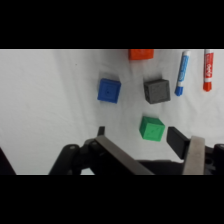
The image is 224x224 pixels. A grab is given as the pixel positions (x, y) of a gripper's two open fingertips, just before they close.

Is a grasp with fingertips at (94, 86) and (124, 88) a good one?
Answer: Yes

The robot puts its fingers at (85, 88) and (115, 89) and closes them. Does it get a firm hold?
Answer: No

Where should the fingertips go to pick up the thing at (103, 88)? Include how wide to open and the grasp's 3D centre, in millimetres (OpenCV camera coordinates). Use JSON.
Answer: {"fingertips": [[95, 87], [122, 92]], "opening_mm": 78, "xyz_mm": [-9, -67, 349]}

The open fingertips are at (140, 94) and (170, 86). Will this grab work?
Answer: Yes

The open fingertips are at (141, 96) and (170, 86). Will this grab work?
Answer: Yes

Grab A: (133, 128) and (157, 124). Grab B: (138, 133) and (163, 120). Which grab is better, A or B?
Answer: B

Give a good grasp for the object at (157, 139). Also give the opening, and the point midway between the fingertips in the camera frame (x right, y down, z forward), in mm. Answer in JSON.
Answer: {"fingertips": [[138, 133], [163, 122]], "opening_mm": 88, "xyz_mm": [124, 46, 391]}

